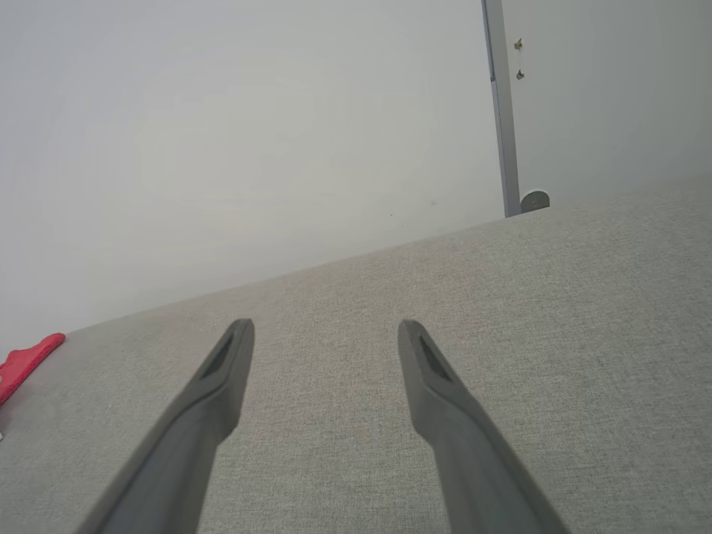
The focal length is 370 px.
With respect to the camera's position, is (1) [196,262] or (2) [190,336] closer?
(2) [190,336]

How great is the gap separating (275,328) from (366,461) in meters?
0.163

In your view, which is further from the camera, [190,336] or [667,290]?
[190,336]

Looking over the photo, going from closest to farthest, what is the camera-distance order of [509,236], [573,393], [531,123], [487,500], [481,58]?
[487,500]
[573,393]
[509,236]
[481,58]
[531,123]

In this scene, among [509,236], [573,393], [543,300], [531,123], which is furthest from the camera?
[531,123]

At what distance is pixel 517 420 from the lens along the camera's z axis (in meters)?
0.207

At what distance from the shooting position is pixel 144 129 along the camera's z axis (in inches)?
20.27

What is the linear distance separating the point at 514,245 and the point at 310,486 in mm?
257

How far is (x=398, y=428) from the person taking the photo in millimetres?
223

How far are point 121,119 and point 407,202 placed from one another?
445 millimetres

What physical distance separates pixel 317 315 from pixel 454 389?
0.262m

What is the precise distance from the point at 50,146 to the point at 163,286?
11.50 inches

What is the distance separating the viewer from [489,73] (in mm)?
477

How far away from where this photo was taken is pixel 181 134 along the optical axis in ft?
1.705

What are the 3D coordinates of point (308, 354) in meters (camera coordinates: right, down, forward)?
(-0.039, 0.072, 0.297)

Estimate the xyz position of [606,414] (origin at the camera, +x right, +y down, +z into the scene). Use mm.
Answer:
(128, 76, 198)

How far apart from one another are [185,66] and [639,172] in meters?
0.686

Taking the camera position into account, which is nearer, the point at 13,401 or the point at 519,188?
the point at 13,401

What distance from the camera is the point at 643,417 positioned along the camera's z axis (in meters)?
0.193

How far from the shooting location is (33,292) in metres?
0.687

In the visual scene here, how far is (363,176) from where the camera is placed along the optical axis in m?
0.550

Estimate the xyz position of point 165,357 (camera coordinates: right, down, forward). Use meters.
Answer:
(-0.195, 0.094, 0.361)

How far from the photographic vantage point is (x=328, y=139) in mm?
521
